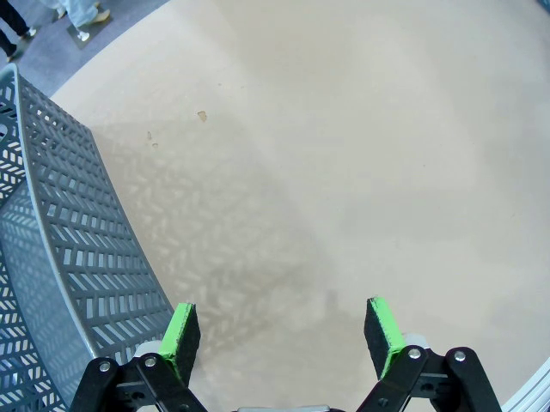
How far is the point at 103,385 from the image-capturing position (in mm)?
72

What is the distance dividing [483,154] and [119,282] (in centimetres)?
32.5

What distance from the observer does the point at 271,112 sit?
0.891 feet

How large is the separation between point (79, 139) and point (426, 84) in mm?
343

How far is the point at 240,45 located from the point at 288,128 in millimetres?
110

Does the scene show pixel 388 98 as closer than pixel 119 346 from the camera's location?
No

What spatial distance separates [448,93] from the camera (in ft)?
0.83

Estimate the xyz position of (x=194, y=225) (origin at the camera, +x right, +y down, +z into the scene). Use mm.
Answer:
(-69, 16, 264)

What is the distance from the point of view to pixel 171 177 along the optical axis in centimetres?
27.5

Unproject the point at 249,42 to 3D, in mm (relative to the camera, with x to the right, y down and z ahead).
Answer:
(-26, -170, 289)

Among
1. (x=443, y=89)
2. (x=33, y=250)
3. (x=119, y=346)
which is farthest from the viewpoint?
(x=33, y=250)

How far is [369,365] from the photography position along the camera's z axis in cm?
22.5

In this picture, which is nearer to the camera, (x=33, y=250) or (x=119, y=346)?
(x=119, y=346)

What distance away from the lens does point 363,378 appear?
223 millimetres

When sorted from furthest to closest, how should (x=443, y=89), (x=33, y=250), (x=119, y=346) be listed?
(x=33, y=250) > (x=443, y=89) > (x=119, y=346)

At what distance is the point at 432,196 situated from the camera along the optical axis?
0.24 m

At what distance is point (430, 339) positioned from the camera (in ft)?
0.73

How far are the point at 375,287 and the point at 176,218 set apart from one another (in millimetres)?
180

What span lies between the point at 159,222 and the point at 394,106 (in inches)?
9.40

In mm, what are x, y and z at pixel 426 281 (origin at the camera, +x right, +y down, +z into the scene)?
(125, 61, 230)

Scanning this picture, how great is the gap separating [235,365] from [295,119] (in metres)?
0.22

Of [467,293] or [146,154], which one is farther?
[146,154]

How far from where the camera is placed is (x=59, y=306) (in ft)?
0.87
